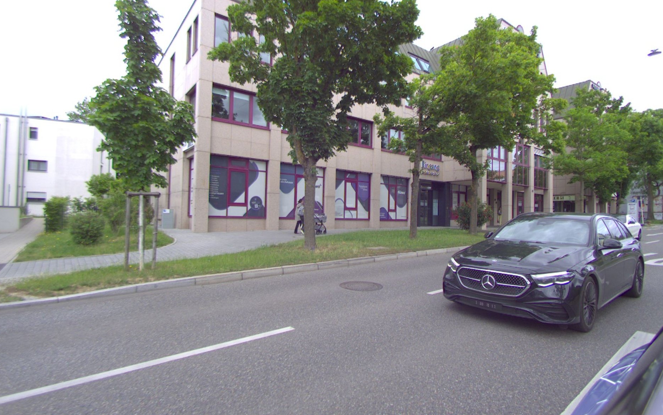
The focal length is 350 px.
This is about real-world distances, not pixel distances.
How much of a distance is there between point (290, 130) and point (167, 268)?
656 centimetres

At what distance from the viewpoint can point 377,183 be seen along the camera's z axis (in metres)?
23.0

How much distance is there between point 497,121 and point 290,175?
1115cm

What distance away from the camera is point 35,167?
32134mm

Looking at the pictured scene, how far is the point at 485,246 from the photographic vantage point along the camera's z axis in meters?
5.56

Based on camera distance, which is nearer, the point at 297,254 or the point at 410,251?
the point at 297,254

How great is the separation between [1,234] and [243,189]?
13.7m

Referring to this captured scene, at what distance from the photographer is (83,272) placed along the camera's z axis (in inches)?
286

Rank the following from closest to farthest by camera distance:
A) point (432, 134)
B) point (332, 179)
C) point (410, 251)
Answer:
point (410, 251), point (432, 134), point (332, 179)

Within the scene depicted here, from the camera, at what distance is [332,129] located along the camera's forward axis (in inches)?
413

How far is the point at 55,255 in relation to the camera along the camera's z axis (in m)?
10.0

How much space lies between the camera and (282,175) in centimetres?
1928

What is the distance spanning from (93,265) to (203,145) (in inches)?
339

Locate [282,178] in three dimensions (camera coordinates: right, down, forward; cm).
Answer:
(-270, -153, 1925)

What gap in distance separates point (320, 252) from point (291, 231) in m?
8.30

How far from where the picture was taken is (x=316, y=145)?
10778 millimetres

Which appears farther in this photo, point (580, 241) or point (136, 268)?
point (136, 268)

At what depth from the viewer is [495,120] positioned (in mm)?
17560

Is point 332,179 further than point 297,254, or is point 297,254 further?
point 332,179

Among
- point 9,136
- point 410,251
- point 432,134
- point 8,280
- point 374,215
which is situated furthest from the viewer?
point 9,136

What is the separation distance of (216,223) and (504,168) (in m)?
21.4

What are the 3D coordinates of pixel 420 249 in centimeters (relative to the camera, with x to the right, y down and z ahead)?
(287, 132, 1136)

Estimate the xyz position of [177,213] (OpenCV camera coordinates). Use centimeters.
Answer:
(-838, 33, 1900)
